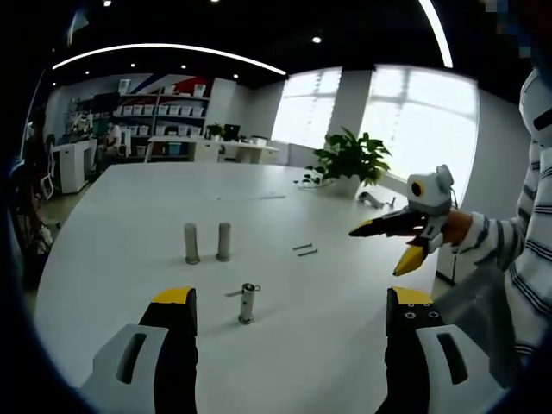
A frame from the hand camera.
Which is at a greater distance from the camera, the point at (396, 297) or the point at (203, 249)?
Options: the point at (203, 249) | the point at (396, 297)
the point at (203, 249)
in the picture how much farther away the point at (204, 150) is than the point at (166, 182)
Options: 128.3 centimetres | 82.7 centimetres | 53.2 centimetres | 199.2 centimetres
199.2 centimetres
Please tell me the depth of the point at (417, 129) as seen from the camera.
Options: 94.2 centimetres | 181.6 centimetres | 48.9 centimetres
181.6 centimetres
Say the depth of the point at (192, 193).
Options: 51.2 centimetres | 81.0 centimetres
51.2 centimetres
